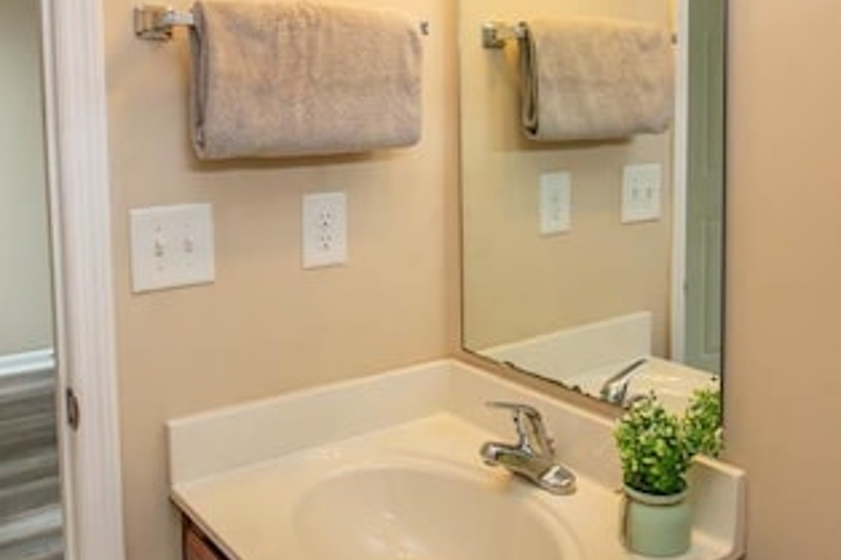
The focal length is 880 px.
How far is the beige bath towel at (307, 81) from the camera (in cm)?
134.8
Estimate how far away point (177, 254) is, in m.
1.364
